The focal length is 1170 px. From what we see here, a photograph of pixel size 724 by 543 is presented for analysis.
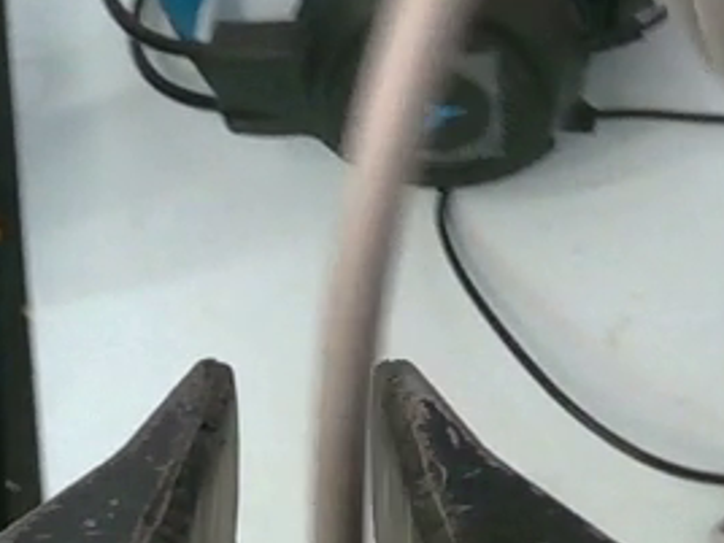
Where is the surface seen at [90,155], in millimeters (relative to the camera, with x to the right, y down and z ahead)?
(-112, -48, 472)

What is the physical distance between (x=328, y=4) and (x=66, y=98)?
0.523 ft

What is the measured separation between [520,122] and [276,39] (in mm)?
86

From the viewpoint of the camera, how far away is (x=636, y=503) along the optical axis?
37.2cm

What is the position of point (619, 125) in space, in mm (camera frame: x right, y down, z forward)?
(96, -55, 441)

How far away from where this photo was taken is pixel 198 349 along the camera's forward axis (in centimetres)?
42.1

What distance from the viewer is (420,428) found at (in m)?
0.116

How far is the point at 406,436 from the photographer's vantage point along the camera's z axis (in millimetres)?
116

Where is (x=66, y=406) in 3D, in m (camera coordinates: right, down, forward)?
(-0.108, 0.049, 0.418)

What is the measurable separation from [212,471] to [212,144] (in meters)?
0.357

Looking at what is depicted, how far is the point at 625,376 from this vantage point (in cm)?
39.3

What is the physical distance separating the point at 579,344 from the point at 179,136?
18.1 cm

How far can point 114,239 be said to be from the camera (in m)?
0.450

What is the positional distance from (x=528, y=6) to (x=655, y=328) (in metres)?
0.117

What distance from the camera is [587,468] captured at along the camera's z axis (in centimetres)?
38.0

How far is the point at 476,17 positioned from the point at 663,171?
10.8 centimetres

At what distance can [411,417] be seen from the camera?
12.1cm

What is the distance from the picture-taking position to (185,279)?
43.6cm
